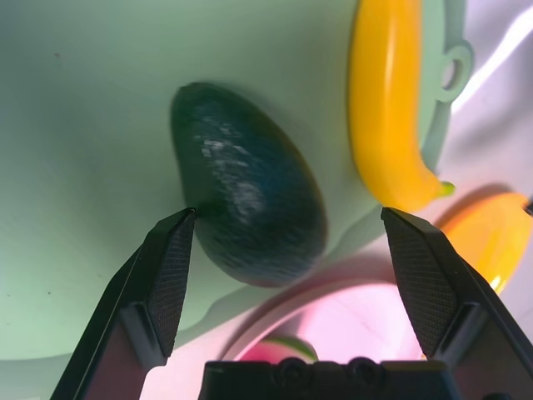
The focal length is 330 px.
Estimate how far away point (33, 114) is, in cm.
12.4
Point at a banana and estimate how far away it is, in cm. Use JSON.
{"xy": [386, 54], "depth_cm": 15.9}
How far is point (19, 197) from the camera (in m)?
0.133
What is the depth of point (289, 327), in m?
0.232
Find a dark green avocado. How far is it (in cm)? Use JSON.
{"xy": [251, 187], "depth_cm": 12.9}
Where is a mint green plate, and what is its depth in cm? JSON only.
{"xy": [93, 71], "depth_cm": 12.7}
